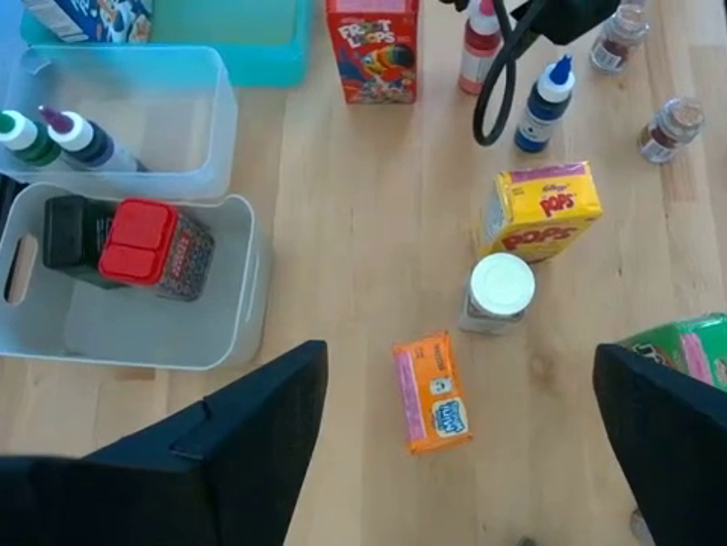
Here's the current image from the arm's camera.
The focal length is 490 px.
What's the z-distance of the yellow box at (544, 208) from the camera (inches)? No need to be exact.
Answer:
Roughly 13 inches
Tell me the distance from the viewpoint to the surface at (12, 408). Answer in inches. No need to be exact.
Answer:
Roughly 18 inches
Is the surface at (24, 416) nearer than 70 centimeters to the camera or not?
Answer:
Yes
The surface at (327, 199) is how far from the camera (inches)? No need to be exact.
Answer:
Roughly 19 inches
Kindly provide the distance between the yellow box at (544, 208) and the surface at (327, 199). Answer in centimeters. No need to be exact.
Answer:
Roughly 22 centimeters
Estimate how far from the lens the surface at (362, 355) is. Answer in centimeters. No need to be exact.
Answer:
Roughly 44 centimeters
